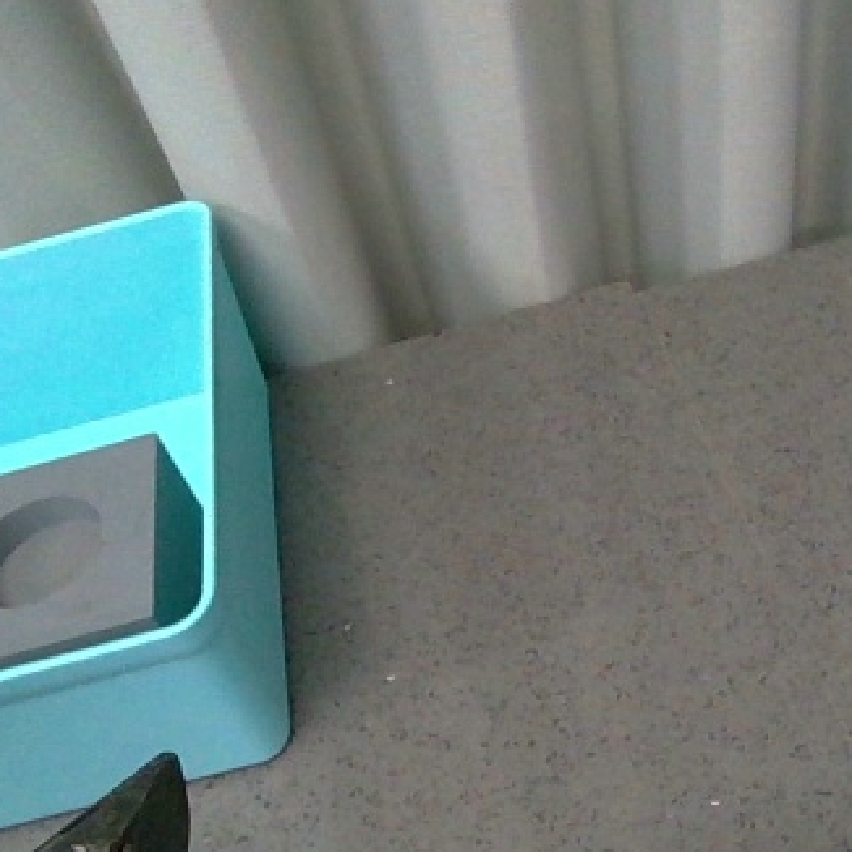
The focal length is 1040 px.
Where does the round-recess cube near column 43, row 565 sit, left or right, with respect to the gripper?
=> left
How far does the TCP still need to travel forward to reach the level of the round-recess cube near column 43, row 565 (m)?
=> 0.25
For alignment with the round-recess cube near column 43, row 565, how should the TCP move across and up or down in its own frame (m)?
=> left: 0.18; down: 0.12
